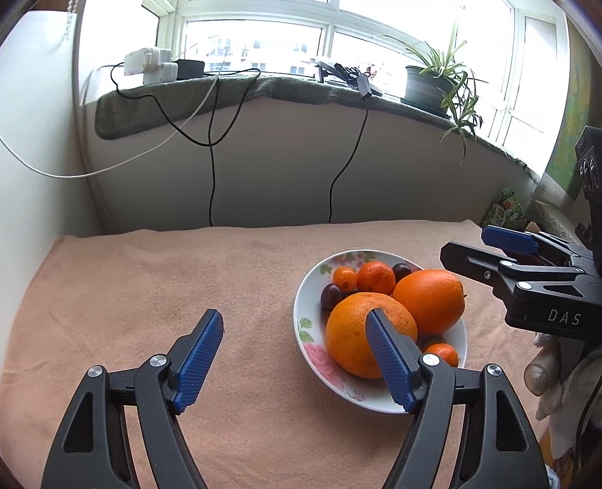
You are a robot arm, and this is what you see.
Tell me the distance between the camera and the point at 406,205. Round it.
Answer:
about 55 cm
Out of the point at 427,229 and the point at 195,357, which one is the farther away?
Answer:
the point at 427,229
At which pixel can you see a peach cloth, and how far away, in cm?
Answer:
163,285, 22 cm
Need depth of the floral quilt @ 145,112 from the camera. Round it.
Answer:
not in the image
